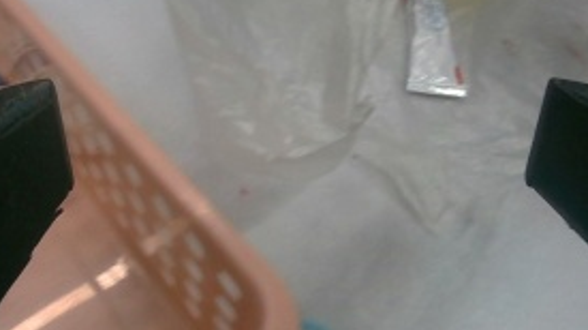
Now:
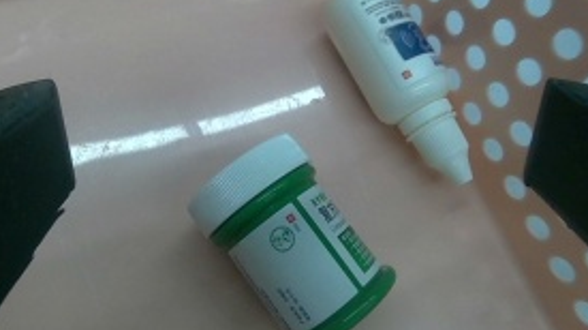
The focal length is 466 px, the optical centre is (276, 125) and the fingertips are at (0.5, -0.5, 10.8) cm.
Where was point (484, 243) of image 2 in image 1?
[90, 221]
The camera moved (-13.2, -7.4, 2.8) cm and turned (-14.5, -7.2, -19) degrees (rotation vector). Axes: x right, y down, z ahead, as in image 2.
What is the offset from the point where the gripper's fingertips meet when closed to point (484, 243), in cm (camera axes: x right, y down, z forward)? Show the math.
Match in image 1: (90, 221)
Lens distortion: small
Without the rotation = (90, 221) rotated by (14.5, 7.2, 19) degrees = (154, 49)
Disparity in x = 154 - 484 = -330 px
Pixels from centre = 154 - 276 = -122 px
Depth = (focal length · move right - pixels from centre · move ahead) / disparity = (466 · (-13.2) - (-122) · 2.8) / (-330) = (-6151.2 - (-341.6)) / (-330) = -5809.6 / (-330) = 17.6 cm
Right of the camera = (x - centre x) · depth / focal length = (484 - 276) · 17.6 / 466 = 7.9 cm
Down from the camera = (y - centre y) · depth / focal length = (243 - 125) · 17.6 / 466 = 4.5 cm
From the fingertips = (right, down, depth) - fingertips = (7.9, 4.5, 17.6) - (0.5, -0.5, 10.8) = (7.4, 5.0, 6.8) cm
Would closing now pinch that exact spot? no
